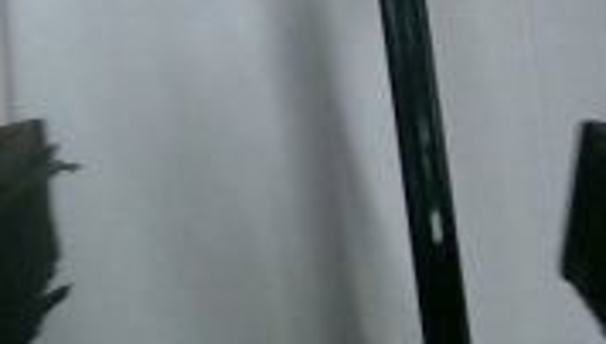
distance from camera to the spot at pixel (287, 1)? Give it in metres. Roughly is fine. 0.15
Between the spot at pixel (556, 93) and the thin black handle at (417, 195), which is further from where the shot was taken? spot at pixel (556, 93)
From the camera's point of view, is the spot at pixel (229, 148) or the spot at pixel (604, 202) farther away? spot at pixel (229, 148)
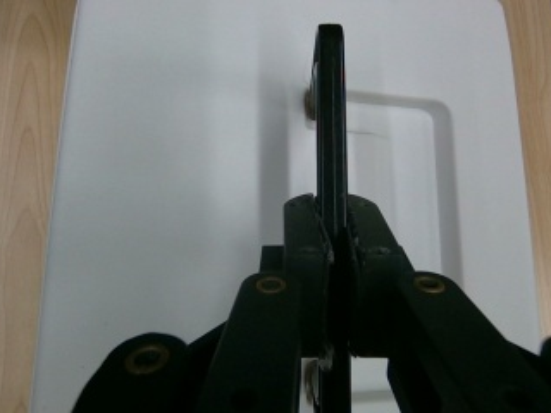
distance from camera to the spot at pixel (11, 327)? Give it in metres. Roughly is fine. 0.26
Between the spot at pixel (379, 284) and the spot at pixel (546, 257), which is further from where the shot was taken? spot at pixel (546, 257)
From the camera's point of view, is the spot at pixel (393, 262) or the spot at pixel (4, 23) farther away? spot at pixel (4, 23)
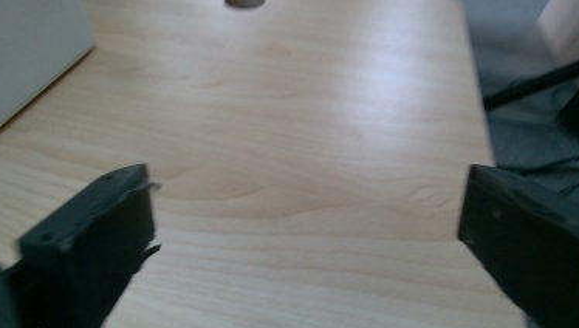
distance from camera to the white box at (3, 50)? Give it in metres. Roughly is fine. 0.23
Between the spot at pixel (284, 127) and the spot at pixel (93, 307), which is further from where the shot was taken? spot at pixel (284, 127)
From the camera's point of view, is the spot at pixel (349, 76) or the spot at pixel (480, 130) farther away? spot at pixel (349, 76)
